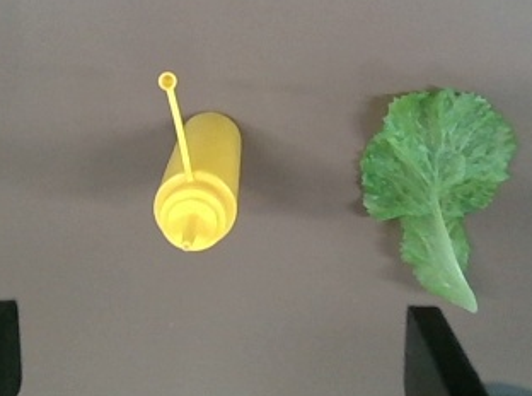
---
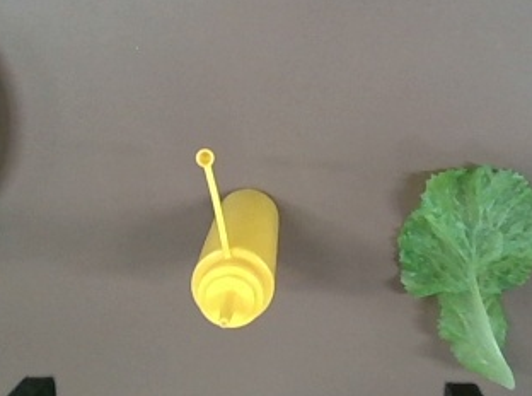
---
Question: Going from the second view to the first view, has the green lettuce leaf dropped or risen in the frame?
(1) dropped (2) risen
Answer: 2

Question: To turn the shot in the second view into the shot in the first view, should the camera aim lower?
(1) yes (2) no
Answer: 1

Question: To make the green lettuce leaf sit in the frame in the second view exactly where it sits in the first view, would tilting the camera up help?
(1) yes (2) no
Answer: 2

